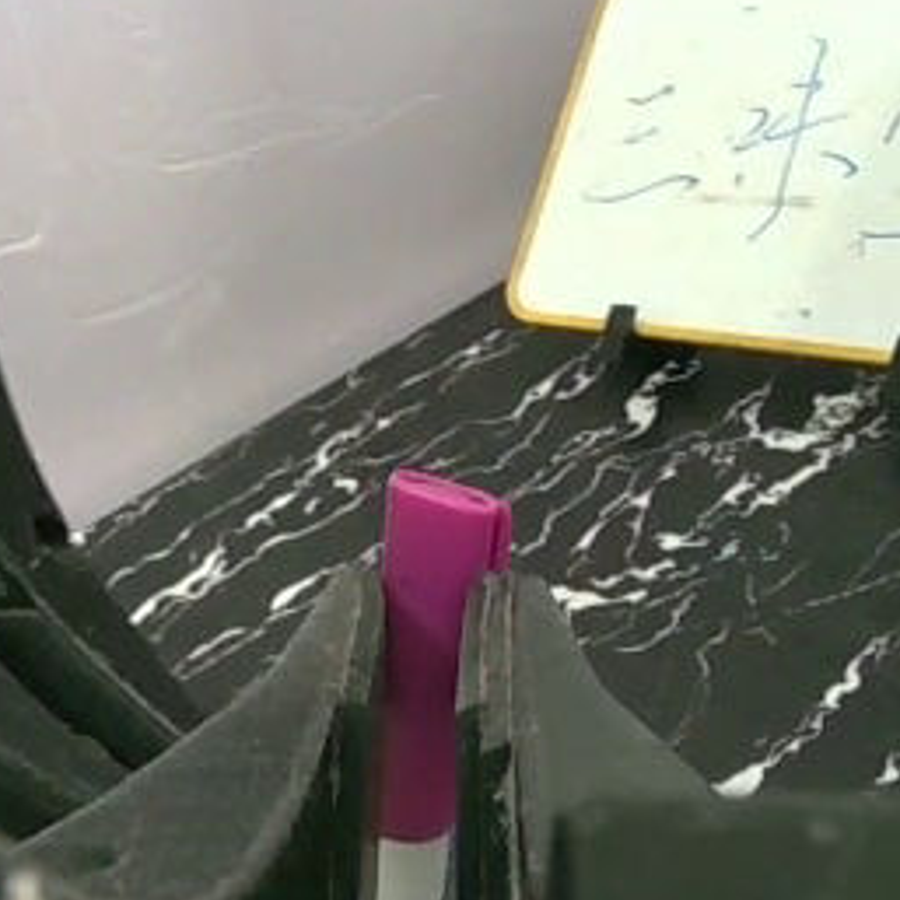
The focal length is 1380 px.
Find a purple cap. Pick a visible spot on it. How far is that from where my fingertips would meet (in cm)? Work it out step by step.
Where the fingertips would meet: pixel (438, 599), depth ≈ 14.9 cm
Purple cap: pixel (446, 527), depth ≈ 14.4 cm
Forward = object depth - fingertip depth = 14.4 - 14.9 = -0.5 cm
Right of the fingertips ≈ 0.1 cm
Down from the fingertips ≈ -0.8 cm
Distance = sqrt(forward^2 + right^2 + down^2) = sqrt((-0.5)^2 + 0.1^2 + (-0.8)^2) = 0.9 cm
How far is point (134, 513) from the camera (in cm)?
72.3
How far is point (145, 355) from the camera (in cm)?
74.7
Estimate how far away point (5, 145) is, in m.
0.67
